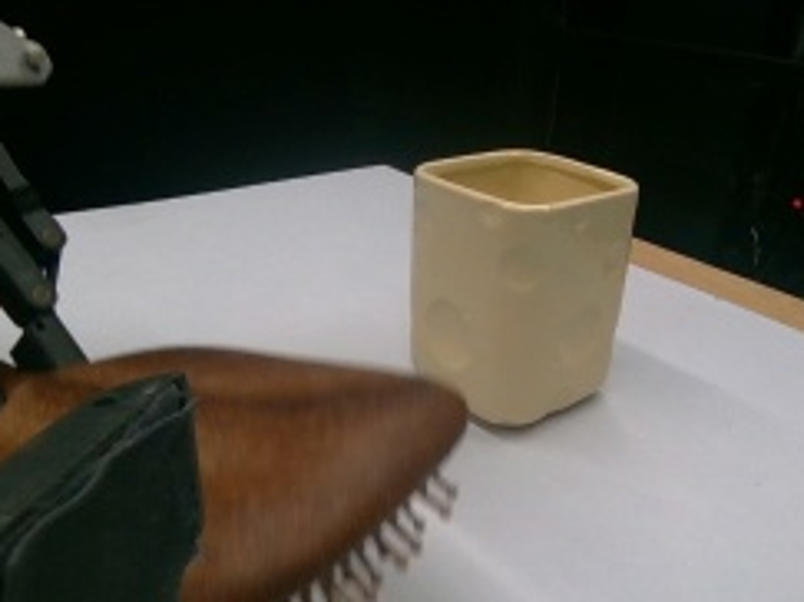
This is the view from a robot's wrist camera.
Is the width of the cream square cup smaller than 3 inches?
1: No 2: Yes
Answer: 1: No
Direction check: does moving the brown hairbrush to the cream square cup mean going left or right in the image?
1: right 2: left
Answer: 1: right
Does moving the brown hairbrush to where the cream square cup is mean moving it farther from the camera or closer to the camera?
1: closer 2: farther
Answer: 2: farther
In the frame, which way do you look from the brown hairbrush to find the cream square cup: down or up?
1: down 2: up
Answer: 2: up
